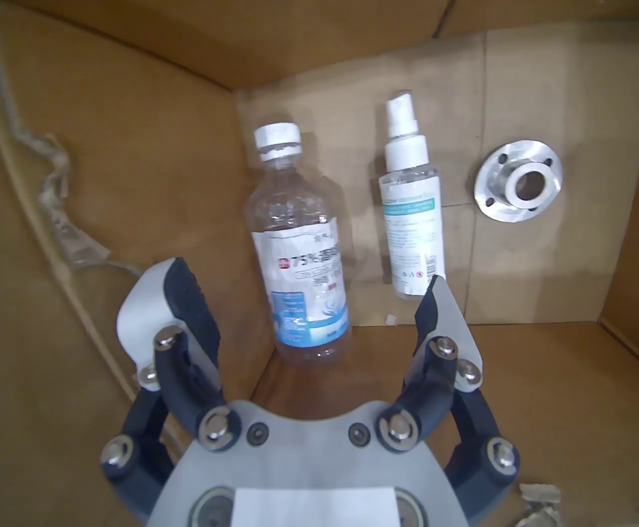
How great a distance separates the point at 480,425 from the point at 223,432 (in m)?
0.074

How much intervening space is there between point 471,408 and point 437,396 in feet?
0.054

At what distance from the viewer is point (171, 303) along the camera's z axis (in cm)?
8.2

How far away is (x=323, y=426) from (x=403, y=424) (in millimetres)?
20

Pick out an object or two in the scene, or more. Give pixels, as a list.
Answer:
- spray bottle [413, 209]
- clear bottle [299, 248]
- box wall [125, 175]

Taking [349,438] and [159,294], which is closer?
[349,438]

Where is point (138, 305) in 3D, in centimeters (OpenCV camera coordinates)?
(-5.9, 1.3, 7.9)

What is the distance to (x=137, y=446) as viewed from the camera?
65mm

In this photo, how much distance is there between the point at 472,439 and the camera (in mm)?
67

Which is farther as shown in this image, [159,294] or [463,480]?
[159,294]

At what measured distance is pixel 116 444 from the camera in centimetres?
6.5

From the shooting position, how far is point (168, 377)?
6.7 centimetres

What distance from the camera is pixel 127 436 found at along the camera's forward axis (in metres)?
0.066

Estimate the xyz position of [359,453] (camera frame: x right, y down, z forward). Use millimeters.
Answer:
(12, 46, 56)

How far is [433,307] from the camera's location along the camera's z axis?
0.096 metres

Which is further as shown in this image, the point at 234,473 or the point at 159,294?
the point at 159,294

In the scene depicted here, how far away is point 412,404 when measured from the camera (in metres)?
0.064
